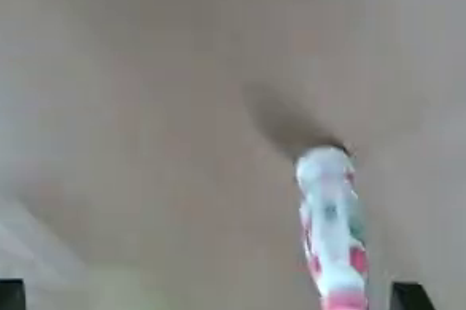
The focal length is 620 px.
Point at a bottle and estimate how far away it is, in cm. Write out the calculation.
Pixel: (325, 172)
Edges: (305, 242), (363, 235)
Apparent span = √((363 - 305)² + (242 - 235)²) = 58 px
True span ≈ 6.3 cm
Distance = focal length · true span / apparent span = 620 · 6.3 / 58 = 67.3 cm
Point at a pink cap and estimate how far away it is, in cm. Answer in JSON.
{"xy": [345, 307], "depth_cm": 58.9}
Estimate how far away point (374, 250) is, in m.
0.876
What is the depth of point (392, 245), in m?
0.867
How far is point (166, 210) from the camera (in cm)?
80.9
